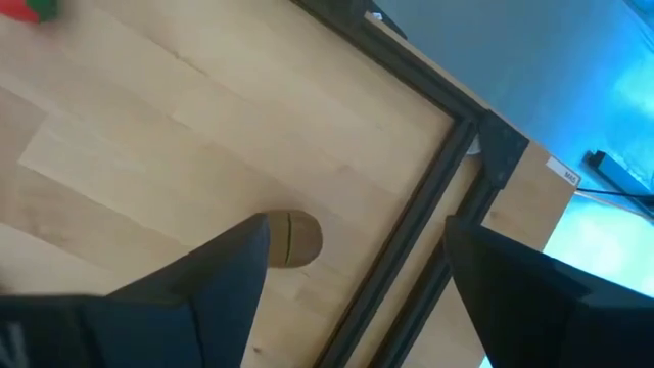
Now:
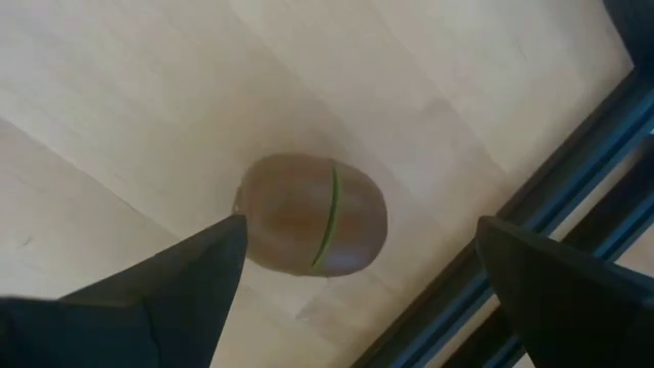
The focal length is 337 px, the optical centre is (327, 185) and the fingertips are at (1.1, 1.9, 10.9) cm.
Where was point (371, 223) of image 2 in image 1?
[311, 235]
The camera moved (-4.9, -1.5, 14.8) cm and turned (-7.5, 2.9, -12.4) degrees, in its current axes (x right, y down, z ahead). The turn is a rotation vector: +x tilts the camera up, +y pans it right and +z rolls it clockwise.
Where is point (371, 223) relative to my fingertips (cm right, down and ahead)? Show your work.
Same point in image 1: (311, 235)
Lens distortion: small
With the camera's turn undone = (311, 235) rotated by (7.5, -2.9, 12.4) degrees = (289, 185)
Shift in x = 289 - 371 = -82 px
Pixels from centre = 289 - 327 = -38 px
Depth = (focal length * move right - pixels from centre * move ahead) / shift = (337 * (-4.9) - (-38) * 14.8) / (-82) = (-1651.3 - (-562.4)) / (-82) = -1088.9 / (-82) = 13.3 cm
Right of the camera = (x - centre x) * depth / focal length = (371 - 327) * 13.3 / 337 = 1.7 cm
Down from the camera = (y - centre y) * depth / focal length = (223 - 185) * 13.3 / 337 = 1.5 cm
Offset = (right, down, depth) - fingertips = (1.7, 1.5, 13.3) - (1.1, 1.9, 10.9) = (0.6, -0.4, 2.4) cm
Between the fingers? no
